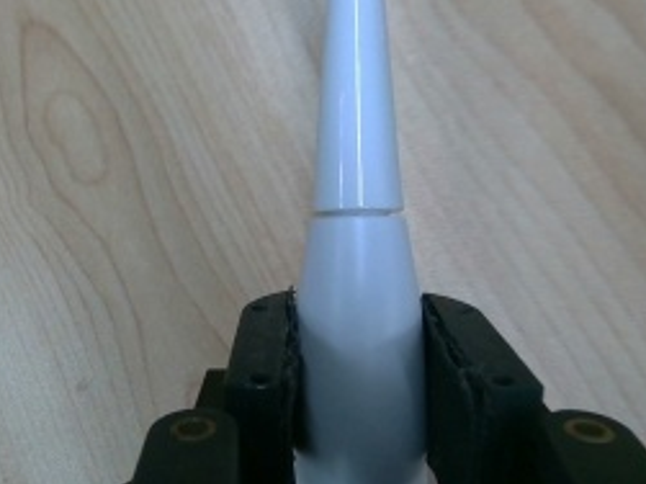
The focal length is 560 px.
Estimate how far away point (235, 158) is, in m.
0.136
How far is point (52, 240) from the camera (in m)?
0.141
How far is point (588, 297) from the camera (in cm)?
12.7
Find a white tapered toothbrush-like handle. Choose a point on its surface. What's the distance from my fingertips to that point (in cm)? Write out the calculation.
Where the fingertips would meet: pixel (351, 346), depth: about 11.2 cm
White tapered toothbrush-like handle: pixel (356, 150), depth: about 8.7 cm
Forward = object depth - fingertip depth = 8.7 - 11.2 = -2.5 cm
Right of the fingertips: about -0.1 cm
Down from the fingertips: about -3.2 cm
Straight-line distance = sqrt(forward^2 + right^2 + down^2) = sqrt((-2.5)^2 + (-0.1)^2 + (-3.2)^2) = 4.1 cm
